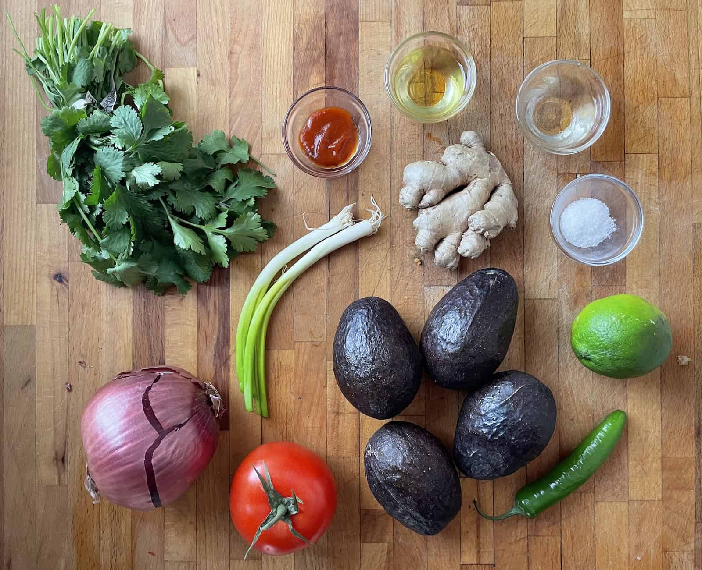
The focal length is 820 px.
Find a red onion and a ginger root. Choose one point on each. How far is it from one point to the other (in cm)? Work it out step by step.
Red onion: at (149, 436), depth ≈ 54.5 cm
Ginger root: at (460, 206), depth ≈ 57.0 cm
Difference in the image plane ≈ 26.0 cm
Depth difference = 57.0 - 54.5 = 2.5 cm
Distance = √(difference in the image plane² + depth difference²) = √(26.0² + 2.5²) = 26.1 cm
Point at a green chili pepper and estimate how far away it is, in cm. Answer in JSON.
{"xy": [567, 471], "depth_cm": 57.3}
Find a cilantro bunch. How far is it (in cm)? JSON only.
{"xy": [138, 164], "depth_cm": 55.5}
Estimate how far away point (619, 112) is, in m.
0.594
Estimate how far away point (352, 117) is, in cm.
58.9
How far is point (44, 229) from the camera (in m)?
0.604
